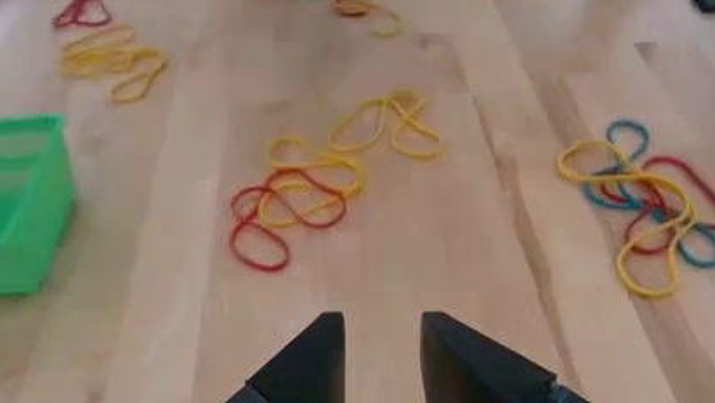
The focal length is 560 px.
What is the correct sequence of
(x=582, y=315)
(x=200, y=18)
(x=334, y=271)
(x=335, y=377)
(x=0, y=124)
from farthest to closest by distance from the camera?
(x=200, y=18), (x=0, y=124), (x=334, y=271), (x=582, y=315), (x=335, y=377)

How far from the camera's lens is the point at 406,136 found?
40.9 cm

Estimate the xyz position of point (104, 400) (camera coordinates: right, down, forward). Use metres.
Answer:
(-0.129, 0.101, 0.274)

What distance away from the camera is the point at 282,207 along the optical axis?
36.5cm

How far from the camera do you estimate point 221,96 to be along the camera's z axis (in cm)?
45.6

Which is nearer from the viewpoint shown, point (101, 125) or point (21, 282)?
point (21, 282)

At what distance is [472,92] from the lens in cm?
44.1

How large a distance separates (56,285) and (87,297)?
0.025 m

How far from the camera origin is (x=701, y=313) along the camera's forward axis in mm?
296

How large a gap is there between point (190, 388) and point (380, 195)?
0.168 meters

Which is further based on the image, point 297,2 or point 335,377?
point 297,2

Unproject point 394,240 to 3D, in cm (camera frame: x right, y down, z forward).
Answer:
(2.2, 2.4, 34.0)

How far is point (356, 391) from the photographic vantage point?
0.895 ft

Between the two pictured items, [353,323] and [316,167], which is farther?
[316,167]

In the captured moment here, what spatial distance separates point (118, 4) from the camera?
580 millimetres

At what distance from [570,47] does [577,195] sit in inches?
6.75

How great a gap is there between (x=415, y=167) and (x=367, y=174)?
33mm

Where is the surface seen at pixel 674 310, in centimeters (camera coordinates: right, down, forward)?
(16.6, 5.7, 29.8)

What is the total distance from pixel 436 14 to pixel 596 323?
0.333m

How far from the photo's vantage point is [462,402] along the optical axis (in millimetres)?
82

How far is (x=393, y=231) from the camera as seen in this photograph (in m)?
0.346

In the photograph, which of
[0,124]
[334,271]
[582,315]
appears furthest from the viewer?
[0,124]

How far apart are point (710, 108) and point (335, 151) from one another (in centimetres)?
26.7
